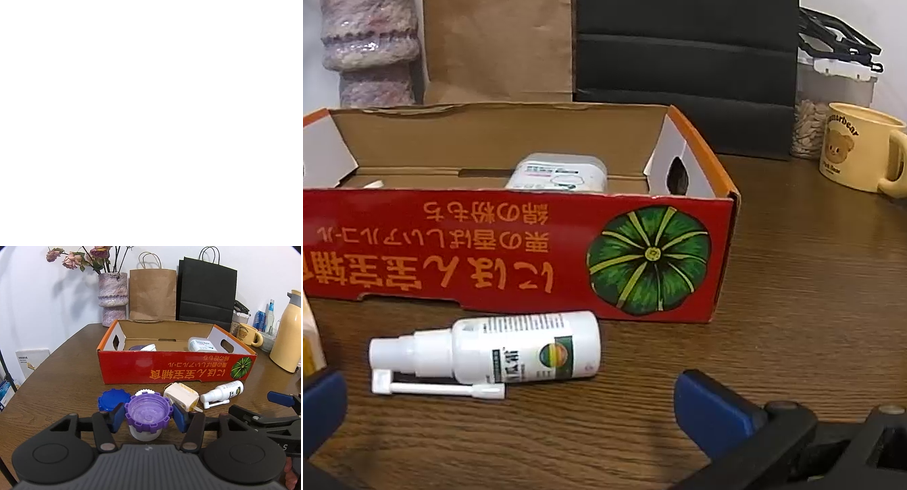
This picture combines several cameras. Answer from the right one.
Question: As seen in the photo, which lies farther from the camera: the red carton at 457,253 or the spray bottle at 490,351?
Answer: red carton

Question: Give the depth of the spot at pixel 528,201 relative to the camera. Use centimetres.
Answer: 23.2

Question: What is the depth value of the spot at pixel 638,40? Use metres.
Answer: 0.543

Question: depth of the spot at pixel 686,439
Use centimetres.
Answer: 19.3

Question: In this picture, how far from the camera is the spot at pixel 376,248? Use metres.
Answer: 0.243

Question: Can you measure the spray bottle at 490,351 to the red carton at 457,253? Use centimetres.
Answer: 6.6

